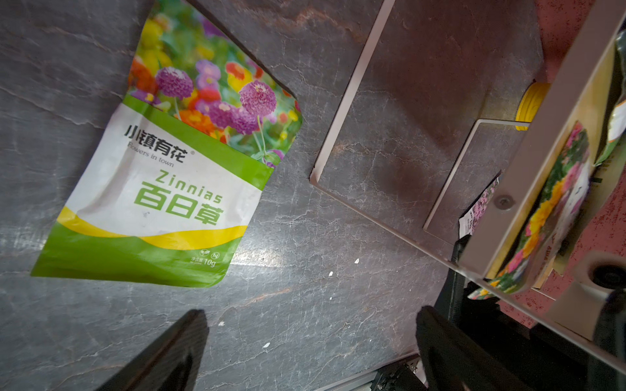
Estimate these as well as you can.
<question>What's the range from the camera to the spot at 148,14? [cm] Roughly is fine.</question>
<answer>It's about 13 centimeters away.</answer>
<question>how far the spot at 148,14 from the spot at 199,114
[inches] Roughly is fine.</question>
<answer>2 inches</answer>
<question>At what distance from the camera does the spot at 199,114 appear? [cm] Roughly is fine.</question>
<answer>Roughly 15 centimeters from the viewpoint.</answer>
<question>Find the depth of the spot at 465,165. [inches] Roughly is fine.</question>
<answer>It's 16 inches away.</answer>
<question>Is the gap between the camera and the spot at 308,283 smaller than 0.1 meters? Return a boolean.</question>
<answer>False</answer>
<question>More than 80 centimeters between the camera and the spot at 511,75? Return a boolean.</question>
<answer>False</answer>
